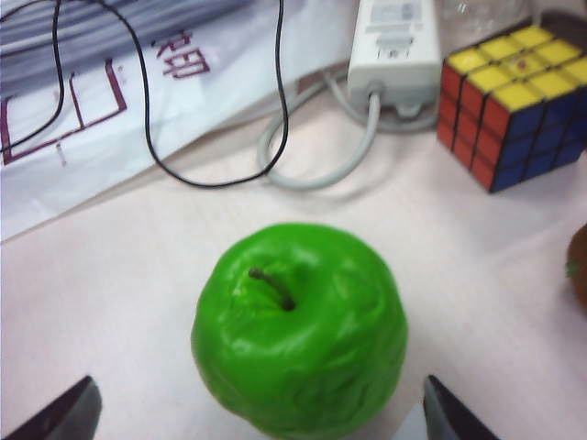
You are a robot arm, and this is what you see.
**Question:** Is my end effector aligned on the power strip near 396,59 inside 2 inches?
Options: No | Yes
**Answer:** No

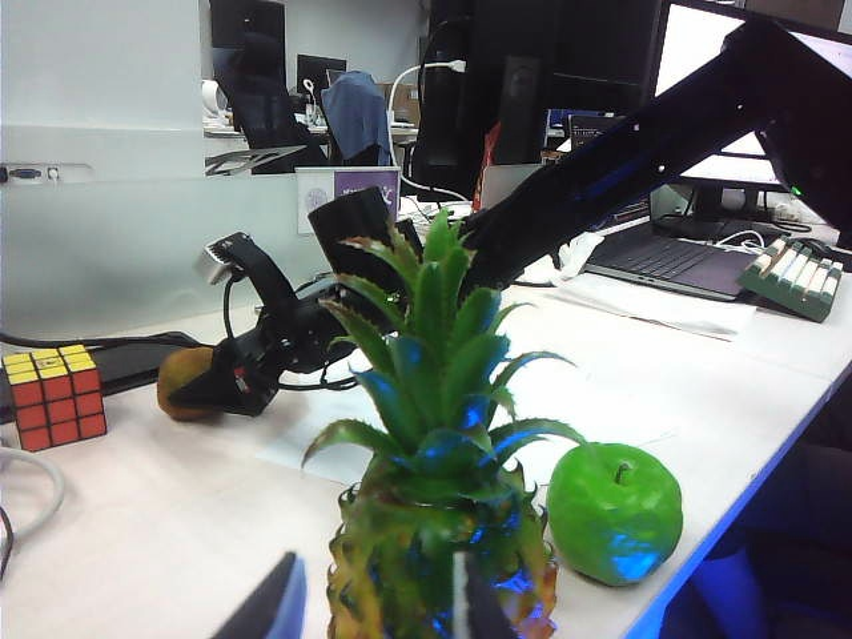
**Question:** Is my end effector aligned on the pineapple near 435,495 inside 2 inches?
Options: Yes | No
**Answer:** No

